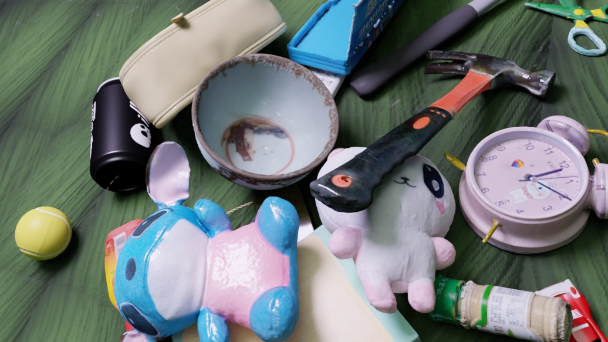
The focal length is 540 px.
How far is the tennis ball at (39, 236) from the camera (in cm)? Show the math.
Opposite edges: (14, 233), (72, 233)
Actual span ≈ 7.2 cm
Span in pixels = 72 − 14 = 58 px
Distance = focal length × actual span ÷ span in pixels = 540 × 7.2 ÷ 58 = 67.0 cm
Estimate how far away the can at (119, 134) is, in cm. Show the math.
Opposite edges: (117, 77), (113, 191)
Actual span ≈ 15.2 cm
Span in pixels = √((117 − 113)² + (191 − 77)²) = 114 px
Distance = focal length × actual span ÷ span in pixels = 540 × 15.2 ÷ 114 = 72.0 cm
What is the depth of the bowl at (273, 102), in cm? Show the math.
Opposite edges: (192, 122), (339, 122)
Actual span ≈ 16.6 cm
Span in pixels = 339 − 192 = 147 px
Distance = focal length × actual span ÷ span in pixels = 540 × 16.6 ÷ 147 = 61.0 cm
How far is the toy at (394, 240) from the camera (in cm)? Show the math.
Opposite edges: (418, 154), (418, 312)
Actual span ≈ 14.7 cm
Span in pixels = 312 − 154 = 158 px
Distance = focal length × actual span ÷ span in pixels = 540 × 14.7 ÷ 158 = 50.2 cm
